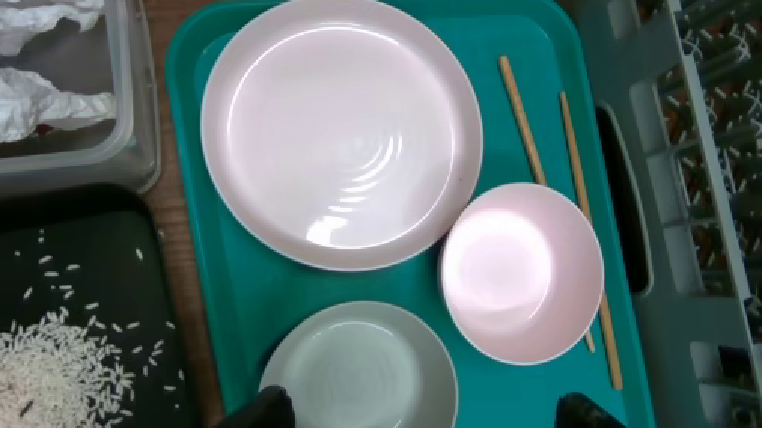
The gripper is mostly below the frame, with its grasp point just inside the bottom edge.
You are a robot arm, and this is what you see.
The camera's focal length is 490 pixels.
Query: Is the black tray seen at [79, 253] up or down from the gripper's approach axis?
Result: down
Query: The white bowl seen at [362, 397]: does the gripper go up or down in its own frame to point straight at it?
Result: down
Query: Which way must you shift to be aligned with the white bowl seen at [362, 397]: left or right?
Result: left
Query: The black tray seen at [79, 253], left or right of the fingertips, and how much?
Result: 21.1 centimetres left
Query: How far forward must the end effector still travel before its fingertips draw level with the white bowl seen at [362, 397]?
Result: about 17.8 centimetres
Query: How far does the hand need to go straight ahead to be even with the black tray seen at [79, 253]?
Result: about 19.0 centimetres
